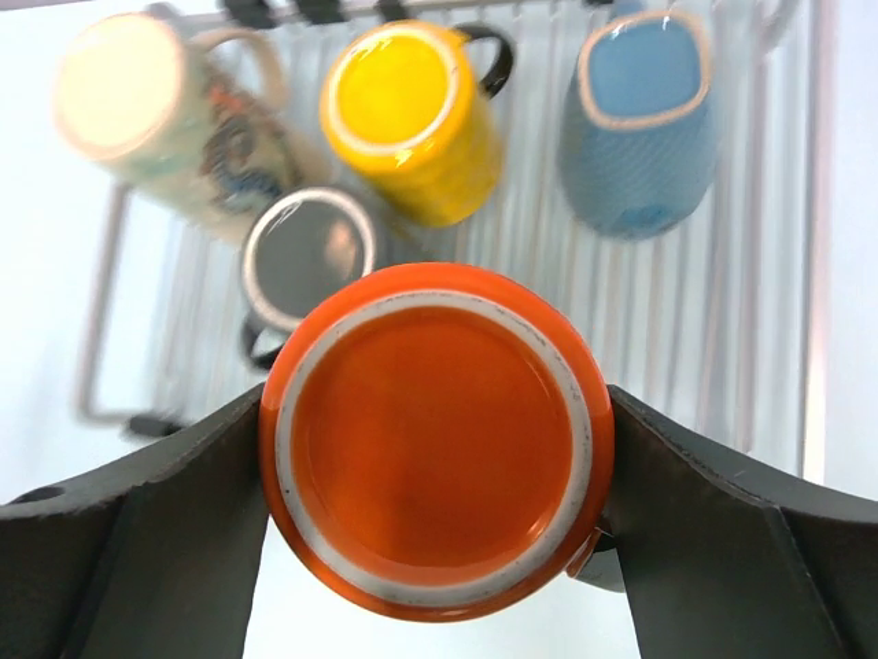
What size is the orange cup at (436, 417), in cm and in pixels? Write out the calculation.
Real size ~ 7.7 cm
Opposite edges: (436, 264), (436, 621)
Apparent size = 621 - 264 = 357 px
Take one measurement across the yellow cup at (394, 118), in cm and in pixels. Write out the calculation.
Real size ~ 10.0 cm
Opposite edges: (319, 111), (497, 129)
Apparent size = sqrt((497 - 319)**2 + (129 - 111)**2) = 179 px
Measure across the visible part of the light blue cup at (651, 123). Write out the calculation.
Real size ~ 6.7 cm
Opposite edges: (565, 110), (715, 133)
Apparent size = sqrt((715 - 565)**2 + (133 - 110)**2) = 152 px
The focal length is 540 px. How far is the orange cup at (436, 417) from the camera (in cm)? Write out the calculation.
Depth = focal length * real size / apparent size = 540 * 7.7 / 357 = 11.6 cm
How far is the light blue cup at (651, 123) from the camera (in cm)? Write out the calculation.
Depth = focal length * real size / apparent size = 540 * 6.7 / 152 = 23.8 cm
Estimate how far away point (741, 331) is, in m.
0.32
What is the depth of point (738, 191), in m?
0.33
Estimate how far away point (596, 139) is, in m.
0.23
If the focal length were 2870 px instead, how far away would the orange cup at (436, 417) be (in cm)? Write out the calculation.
Depth = focal length * real size / apparent size = 2870 * 7.7 / 357 = 61.9 cm
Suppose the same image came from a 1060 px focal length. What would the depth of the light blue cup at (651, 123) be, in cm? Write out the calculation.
Depth = focal length * real size / apparent size = 1060 * 6.7 / 152 = 46.7 cm
